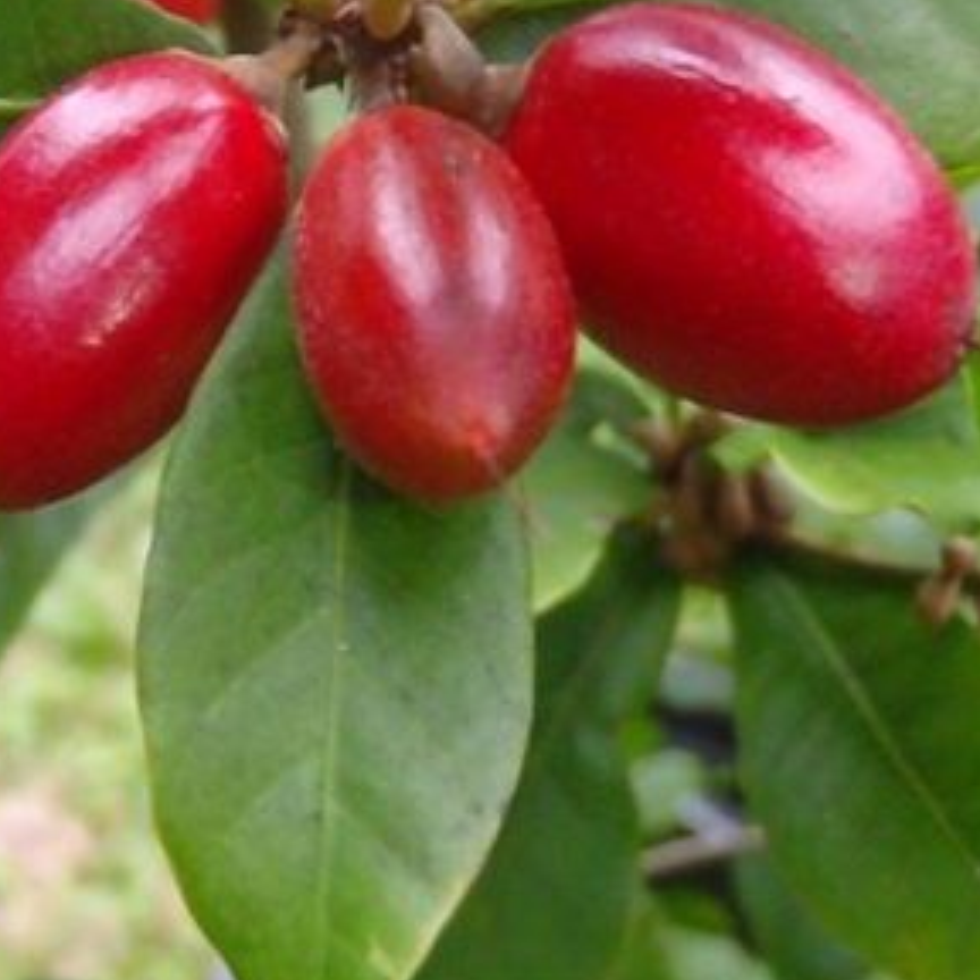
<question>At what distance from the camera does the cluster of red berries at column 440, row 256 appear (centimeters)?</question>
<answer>18.4 centimeters</answer>
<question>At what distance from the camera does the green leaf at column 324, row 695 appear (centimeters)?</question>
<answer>19.9 centimeters</answer>
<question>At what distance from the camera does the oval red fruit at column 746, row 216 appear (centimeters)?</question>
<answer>18.4 centimeters</answer>
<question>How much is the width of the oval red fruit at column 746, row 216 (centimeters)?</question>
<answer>1.7 centimeters</answer>
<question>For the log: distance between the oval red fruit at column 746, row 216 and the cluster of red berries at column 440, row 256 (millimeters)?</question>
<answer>14 millimeters</answer>
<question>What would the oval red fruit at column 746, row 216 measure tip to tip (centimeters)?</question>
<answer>2.4 centimeters</answer>
